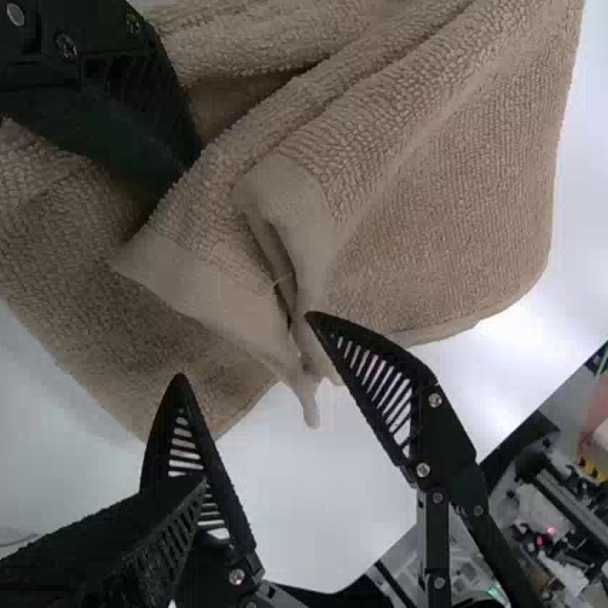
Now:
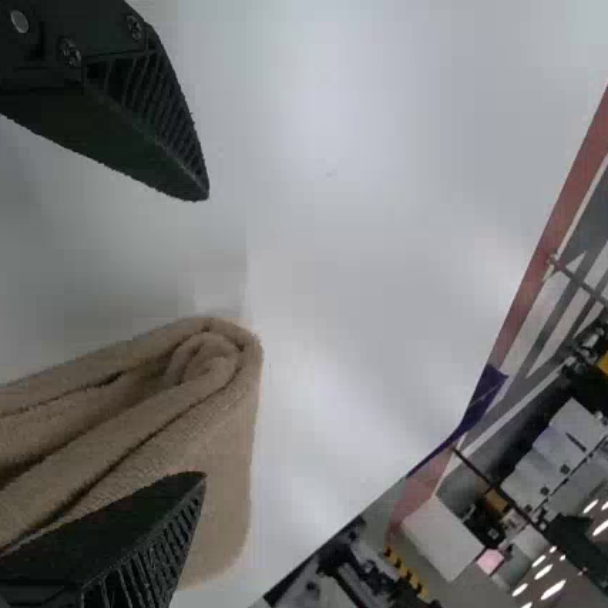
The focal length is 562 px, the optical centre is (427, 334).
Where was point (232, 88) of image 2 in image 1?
out of view
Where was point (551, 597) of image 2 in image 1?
out of view
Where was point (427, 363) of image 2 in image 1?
out of view
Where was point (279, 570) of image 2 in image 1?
[482, 444]
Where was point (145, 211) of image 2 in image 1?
out of view
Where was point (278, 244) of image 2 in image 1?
out of view
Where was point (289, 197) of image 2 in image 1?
out of view
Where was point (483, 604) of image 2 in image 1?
out of view
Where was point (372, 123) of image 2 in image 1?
out of view
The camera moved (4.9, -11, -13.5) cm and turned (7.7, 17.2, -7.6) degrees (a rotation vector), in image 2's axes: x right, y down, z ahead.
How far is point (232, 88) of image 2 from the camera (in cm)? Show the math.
Same point in image 1: out of view, so can't triangulate
Depth by eye ≈ 21.2 cm
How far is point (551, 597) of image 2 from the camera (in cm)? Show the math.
Same point in image 1: out of view, so can't triangulate
Depth by eye ≈ 848.4 cm
